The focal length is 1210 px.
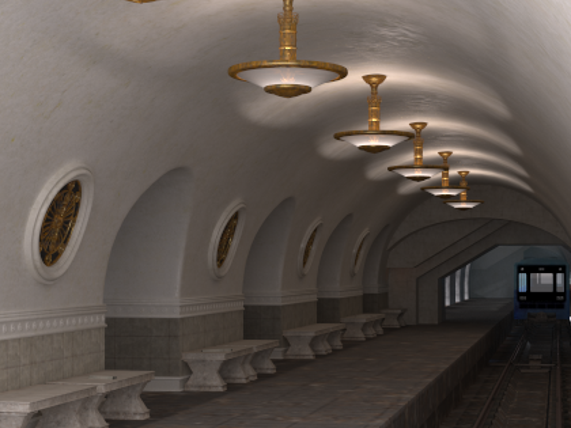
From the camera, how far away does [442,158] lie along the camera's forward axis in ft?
84.0

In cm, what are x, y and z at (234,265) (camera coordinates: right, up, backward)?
(-78, -80, -1861)

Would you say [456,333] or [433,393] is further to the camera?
[456,333]

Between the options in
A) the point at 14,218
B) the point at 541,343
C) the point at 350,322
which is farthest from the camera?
the point at 541,343

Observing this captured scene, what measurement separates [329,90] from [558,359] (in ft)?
62.5

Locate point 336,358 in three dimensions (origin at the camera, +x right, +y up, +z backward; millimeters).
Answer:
(937, -2643, -22025)

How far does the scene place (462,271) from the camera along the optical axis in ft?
208

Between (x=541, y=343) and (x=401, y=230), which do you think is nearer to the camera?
(x=401, y=230)

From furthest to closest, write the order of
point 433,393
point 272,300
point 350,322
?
point 350,322
point 272,300
point 433,393

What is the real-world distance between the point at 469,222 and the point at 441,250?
1.17m

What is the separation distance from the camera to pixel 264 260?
72.0 ft

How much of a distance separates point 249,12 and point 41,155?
7.47ft

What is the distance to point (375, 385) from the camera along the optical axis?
1677cm

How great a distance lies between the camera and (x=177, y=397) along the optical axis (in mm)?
15218

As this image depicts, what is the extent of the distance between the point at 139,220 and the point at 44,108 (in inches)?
222

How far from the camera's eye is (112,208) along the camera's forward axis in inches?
516

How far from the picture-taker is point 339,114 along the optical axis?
17.4 metres

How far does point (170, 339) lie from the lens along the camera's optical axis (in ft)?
52.6

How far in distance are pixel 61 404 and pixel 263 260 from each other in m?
10.8

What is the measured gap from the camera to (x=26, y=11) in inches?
349

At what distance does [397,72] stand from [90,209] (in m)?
4.39

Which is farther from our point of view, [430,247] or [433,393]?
[430,247]

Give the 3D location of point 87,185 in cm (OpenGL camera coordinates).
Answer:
(-195, 28, -1202)
